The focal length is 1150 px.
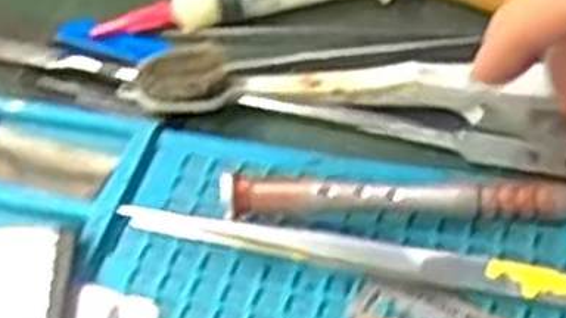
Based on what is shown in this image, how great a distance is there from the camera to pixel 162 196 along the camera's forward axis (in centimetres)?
30.4

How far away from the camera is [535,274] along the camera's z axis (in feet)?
0.890

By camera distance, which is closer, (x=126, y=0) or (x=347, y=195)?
(x=347, y=195)

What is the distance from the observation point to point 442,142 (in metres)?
0.312

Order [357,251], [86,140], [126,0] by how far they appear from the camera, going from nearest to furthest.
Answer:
[357,251], [86,140], [126,0]

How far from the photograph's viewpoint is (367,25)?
350 mm

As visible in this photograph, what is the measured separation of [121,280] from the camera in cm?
28.8

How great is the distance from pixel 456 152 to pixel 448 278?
48 mm

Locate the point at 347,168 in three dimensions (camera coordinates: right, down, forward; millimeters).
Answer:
(17, 3, 307)

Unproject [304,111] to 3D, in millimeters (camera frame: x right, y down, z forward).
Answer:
(6, -14, 323)

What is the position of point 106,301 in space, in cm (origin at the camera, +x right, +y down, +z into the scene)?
(-4.2, 3.4, 27.7)

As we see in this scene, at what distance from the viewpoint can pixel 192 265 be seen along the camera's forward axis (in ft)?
0.946

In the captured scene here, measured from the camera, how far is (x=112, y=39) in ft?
1.149

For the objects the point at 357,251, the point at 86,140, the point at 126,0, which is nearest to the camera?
the point at 357,251

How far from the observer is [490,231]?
28.7 cm

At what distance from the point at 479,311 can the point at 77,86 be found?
5.38 inches

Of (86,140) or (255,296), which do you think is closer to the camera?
(255,296)

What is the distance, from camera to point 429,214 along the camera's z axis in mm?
290

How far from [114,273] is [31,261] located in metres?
0.021

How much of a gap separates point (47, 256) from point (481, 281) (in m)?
0.104

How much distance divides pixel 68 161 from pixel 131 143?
1.8cm

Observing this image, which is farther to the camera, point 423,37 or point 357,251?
point 423,37

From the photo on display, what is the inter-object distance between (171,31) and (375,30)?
63 mm
